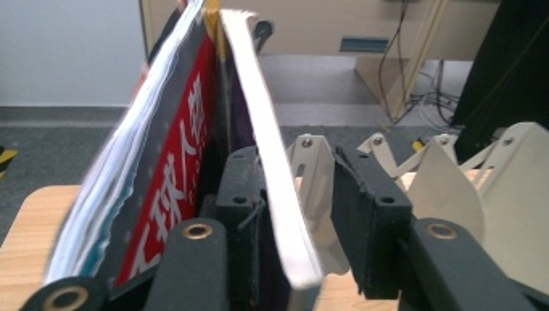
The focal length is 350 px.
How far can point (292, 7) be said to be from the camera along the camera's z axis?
1.398 meters

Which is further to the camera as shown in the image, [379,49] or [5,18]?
[379,49]

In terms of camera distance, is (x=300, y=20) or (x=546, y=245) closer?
(x=546, y=245)

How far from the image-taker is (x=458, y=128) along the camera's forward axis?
1698 millimetres

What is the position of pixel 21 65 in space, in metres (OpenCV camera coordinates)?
(-1.033, -0.368, 1.379)

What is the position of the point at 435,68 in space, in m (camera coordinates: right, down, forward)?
(0.867, -0.469, 1.913)

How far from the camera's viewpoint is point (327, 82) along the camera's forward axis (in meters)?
2.075

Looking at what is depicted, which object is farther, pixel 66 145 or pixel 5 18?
pixel 66 145

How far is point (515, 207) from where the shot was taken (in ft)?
1.165

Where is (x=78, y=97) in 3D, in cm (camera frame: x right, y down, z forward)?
(-86.9, -25.6, 150.7)

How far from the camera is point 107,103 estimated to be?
1545 millimetres

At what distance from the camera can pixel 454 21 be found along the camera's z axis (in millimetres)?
1555

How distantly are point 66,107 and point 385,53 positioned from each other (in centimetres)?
145.8

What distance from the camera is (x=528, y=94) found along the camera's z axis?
1370 millimetres

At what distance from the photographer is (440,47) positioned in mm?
1631

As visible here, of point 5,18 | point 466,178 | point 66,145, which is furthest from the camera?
point 66,145

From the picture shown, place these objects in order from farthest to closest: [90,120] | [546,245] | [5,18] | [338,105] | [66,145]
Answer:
[338,105] > [90,120] > [66,145] > [5,18] > [546,245]

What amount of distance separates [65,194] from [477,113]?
59.95 inches

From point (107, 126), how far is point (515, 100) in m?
1.728

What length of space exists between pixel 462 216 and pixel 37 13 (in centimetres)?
153.1

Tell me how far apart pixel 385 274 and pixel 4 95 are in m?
1.851

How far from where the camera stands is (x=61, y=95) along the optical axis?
1493 mm

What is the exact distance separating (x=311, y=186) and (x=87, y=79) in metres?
1.443
